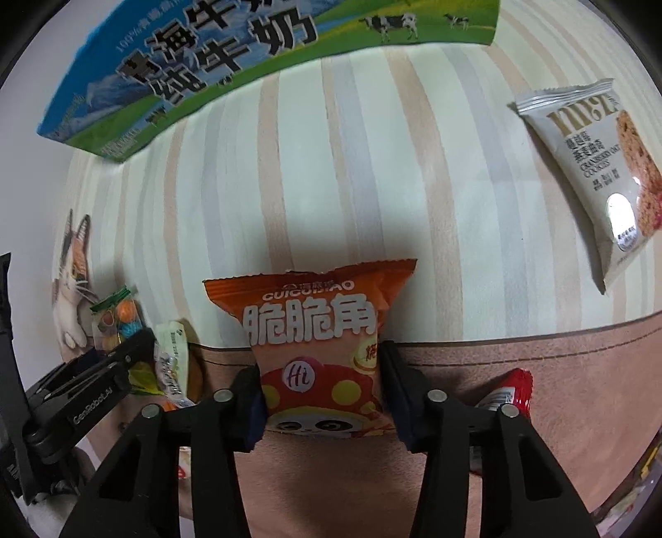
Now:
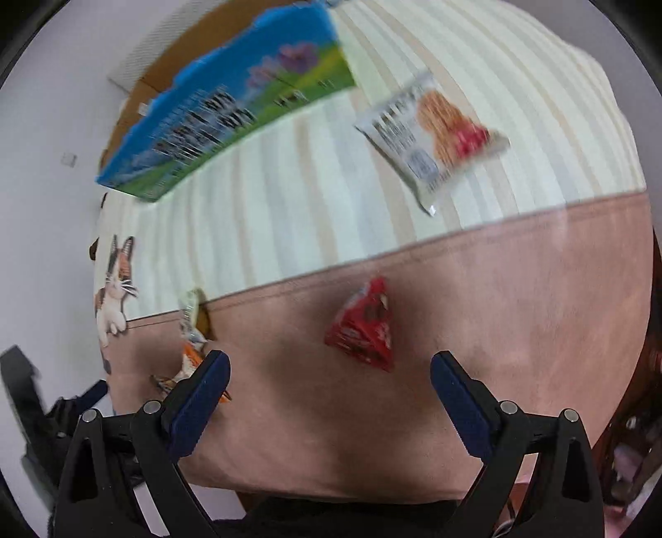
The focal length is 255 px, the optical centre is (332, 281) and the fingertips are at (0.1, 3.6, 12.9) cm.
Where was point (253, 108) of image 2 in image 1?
[321, 17]
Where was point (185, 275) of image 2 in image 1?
[163, 294]
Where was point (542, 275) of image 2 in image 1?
out of view
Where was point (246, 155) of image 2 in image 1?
[289, 96]
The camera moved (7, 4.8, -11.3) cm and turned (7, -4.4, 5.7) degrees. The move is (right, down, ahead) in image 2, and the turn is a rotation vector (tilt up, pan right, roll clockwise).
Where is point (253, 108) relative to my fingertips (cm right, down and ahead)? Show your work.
Same point in image 1: (321, 17)
Lens distortion: too large to triangulate
Depth by eye ≈ 20.3 cm
Right of the camera ≈ -7.9 cm
Down from the camera ≈ -17.3 cm
From the fingertips = (right, down, depth) − fingertips = (-7.9, -17.3, 20.3) − (0.1, 3.6, 12.9) = (-8.0, -20.9, 7.4) cm
Would the fingertips close on that exact spot? no
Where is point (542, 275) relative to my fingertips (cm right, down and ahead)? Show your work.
Same point in image 1: out of view, so can't triangulate
Depth by eye ≈ 13.3 cm
Right of the camera ≈ 14.7 cm
Down from the camera ≈ -0.4 cm
From the fingertips = (right, down, depth) − fingertips = (14.7, -0.4, 13.3) − (0.1, 3.6, 12.9) = (14.6, -4.0, 0.4) cm
Would the fingertips close on that exact spot? no
